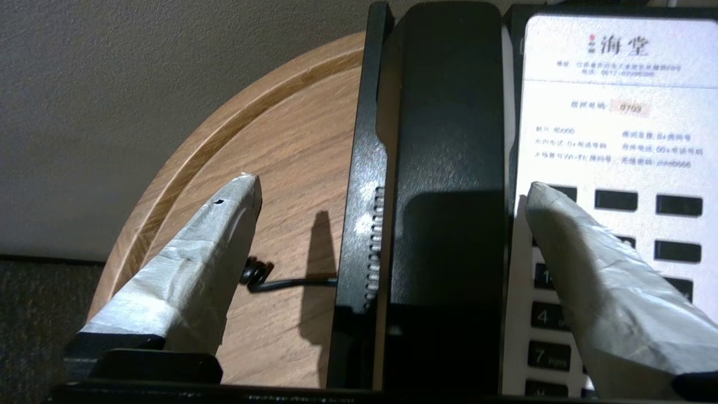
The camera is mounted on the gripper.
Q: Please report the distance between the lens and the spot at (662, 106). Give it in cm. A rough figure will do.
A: 14cm.
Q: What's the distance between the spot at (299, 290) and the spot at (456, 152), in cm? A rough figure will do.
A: 12cm.
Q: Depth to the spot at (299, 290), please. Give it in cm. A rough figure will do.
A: 19cm.
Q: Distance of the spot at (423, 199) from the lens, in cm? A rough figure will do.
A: 12cm.
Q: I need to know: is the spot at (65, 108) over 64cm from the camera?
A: No.
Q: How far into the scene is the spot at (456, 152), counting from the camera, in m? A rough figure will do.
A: 0.12m.
